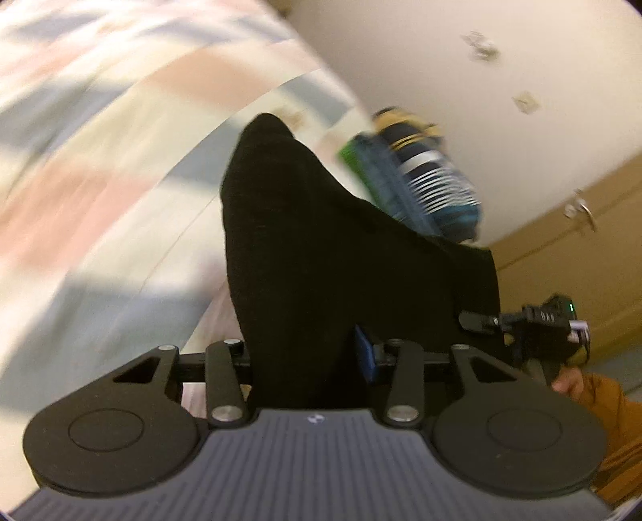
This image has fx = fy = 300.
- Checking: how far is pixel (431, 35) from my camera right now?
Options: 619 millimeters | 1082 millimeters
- 1082 millimeters
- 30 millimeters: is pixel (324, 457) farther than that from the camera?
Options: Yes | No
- Yes
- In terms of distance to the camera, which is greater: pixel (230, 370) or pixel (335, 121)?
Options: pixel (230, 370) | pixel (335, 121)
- pixel (335, 121)
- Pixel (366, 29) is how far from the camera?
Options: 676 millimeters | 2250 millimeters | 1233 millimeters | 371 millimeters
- 1233 millimeters
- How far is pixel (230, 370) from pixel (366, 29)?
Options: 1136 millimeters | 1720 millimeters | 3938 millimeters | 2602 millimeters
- 1720 millimeters
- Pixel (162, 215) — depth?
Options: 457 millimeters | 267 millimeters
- 267 millimeters
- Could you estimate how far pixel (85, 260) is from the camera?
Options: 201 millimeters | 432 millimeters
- 201 millimeters
